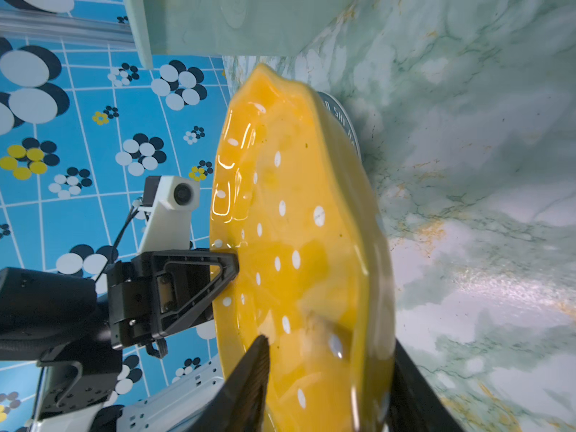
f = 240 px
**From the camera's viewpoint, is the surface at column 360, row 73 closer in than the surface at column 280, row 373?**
no

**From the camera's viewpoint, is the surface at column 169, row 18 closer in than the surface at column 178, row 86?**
yes

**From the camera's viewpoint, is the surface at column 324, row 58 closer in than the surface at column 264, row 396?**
no

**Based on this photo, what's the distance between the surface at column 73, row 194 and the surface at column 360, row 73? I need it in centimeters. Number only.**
73.2

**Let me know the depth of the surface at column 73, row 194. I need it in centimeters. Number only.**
65.8

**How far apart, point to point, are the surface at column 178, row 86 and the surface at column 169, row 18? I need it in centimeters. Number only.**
60.8

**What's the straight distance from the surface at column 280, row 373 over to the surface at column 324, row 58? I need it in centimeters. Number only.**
30.1

